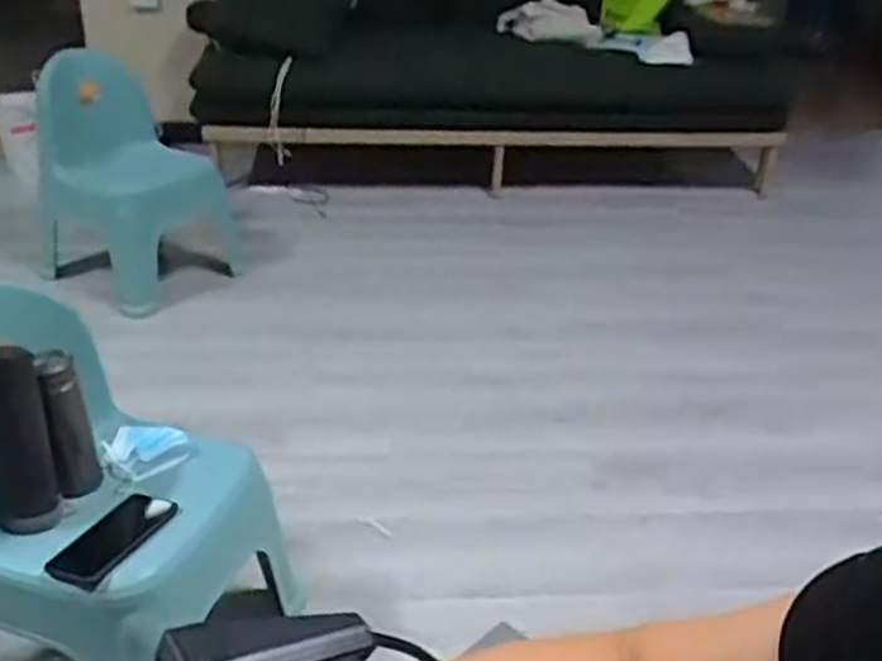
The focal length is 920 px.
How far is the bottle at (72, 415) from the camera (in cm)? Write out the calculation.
Opposite edges: (55, 349), (83, 496)
Actual span ≈ 19.7 cm
Span in the image = √((83 - 55)² + (496 - 349)²) = 150 px
Distance from the camera = focal length × actual span / span in the image = 920 × 19.7 / 150 = 120.8 cm
